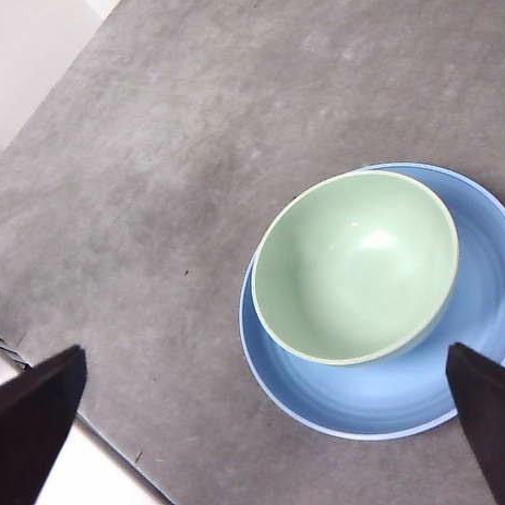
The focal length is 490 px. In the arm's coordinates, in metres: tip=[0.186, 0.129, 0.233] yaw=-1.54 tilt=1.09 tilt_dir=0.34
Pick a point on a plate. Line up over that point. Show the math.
Plate: pixel (392, 398)
Where the gripper would land: (460, 497)
Error right in the picture ≈ -0.026 m
Error up in the picture ≈ 0.056 m
Picture right, in the arm's axes = (cos(yaw), sin(yaw)) = (cos(-1.54), sin(-1.54)) = (0.031, -1.000)
Picture up, in the arm's axes = (-sin(yaw), cos(yaw)) = (1.000, 0.031)
Move = error right × picture right + error up × picture up = -0.026 × (0.031, -1.000) + 0.056 × (1.000, 0.031) = (0.055, 0.028) m
New position = tip + move = (0.186, 0.129) + (0.055, 0.028) = (0.241, 0.157) m
Distance to move = √(0.055² + 0.028²) = 0.062 m
Lined up before the move (within 0.02 m)? 0.062 ≥ 0.02, so no
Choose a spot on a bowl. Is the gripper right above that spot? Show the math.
Bowl: pixel (356, 265)
Where the gripper would land: (460, 497)
Error right in the picture ≈ -0.036 m
Error up in the picture ≈ 0.156 m
Picture right, in the arm's axes = (cos(yaw), sin(yaw)) = (cos(-1.54), sin(-1.54)) = (0.031, -1.000)
Picture up, in the arm's axes = (-sin(yaw), cos(yaw)) = (1.000, 0.031)
Move = error right × picture right + error up × picture up = -0.036 × (0.031, -1.000) + 0.156 × (1.000, 0.031) = (0.155, 0.041) m
New position = tip + move = (0.186, 0.129) + (0.155, 0.041) = (0.341, 0.170) m
Distance to move = √(0.155² + 0.041²) = 0.160 m
Lined up (within 0.02 m)? 0.160 ≥ 0.02, so no
